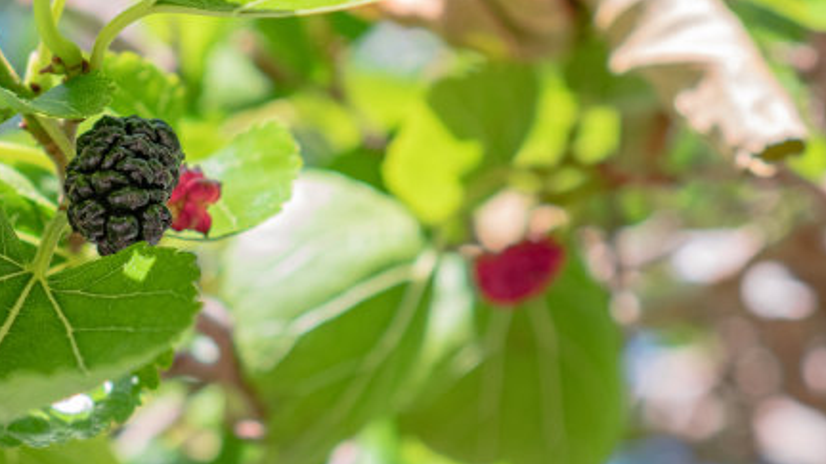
From the lens, the curled dry leaf at (679, 42) is about 27.2 centimeters away.
The straight-line distance between the curled dry leaf at (679, 42) and the point at (486, 216) is 6.6 centimeters.
The depth of the ripe black mulberry is 20.4 centimeters.
The distance from the camera to the point at (169, 331) is 20.5 centimeters.
The distance from the camera to the point at (322, 193) is 30.3 centimeters.
The distance from the camera to the point at (446, 346) is 32.3 centimeters.
